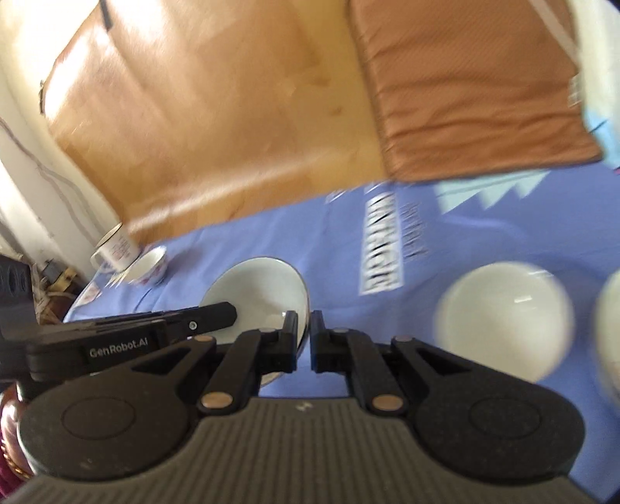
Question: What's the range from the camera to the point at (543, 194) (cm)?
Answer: approx. 24.2 cm

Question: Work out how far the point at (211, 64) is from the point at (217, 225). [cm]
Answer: approx. 29.7 cm

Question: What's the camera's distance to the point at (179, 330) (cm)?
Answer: approx. 14.6 cm

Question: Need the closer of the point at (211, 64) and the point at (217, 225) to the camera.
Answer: the point at (211, 64)

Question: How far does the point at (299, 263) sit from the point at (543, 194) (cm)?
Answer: approx. 30.8 cm

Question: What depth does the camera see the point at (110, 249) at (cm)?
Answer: approx. 56.3 cm

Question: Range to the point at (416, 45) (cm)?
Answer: approx. 29.8 cm

